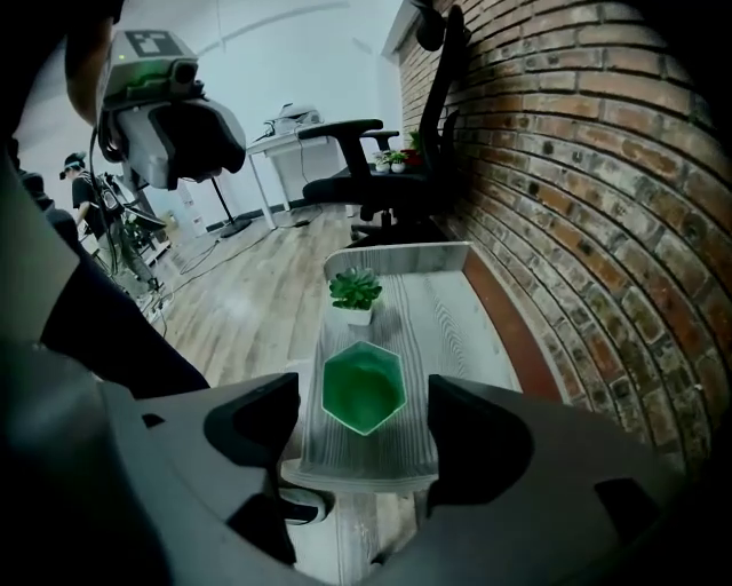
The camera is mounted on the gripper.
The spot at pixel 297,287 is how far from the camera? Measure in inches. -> 35.6 inches.
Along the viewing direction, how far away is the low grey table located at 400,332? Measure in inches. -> 10.0 inches.
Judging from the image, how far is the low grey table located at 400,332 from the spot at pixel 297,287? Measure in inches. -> 30.5 inches.
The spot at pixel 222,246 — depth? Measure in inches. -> 58.7 inches.
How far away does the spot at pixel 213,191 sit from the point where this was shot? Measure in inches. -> 65.3 inches.
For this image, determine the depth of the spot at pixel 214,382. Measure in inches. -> 21.5 inches.
